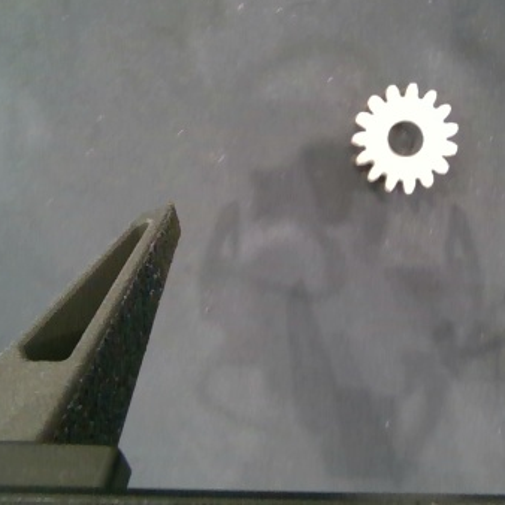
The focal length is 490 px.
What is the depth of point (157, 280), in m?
0.111
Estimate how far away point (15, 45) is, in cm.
20.3
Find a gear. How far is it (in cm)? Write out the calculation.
Pixel: (402, 109)
Endpoints: (367, 101), (440, 174)
Apparent span = sqrt((440 - 367)^2 + (174 - 101)^2) = 103 px
True span: about 4.1 cm
Distance = focal length * true span / apparent span = 490 * 4.1 / 103 = 19.5 cm
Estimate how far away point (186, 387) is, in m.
0.229
